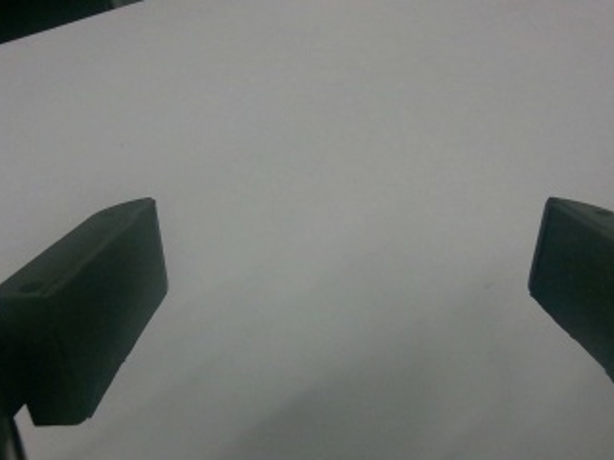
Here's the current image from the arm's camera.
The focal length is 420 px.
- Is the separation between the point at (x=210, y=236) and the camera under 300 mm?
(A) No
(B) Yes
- B
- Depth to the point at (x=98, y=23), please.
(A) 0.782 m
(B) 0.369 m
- B
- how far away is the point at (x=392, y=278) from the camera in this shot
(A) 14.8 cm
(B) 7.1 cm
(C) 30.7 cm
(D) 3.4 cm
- A
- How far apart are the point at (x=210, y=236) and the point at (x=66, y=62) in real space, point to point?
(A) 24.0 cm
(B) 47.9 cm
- A
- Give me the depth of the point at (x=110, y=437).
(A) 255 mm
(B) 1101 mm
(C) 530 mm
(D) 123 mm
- D
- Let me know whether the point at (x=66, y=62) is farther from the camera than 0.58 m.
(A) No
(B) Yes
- A
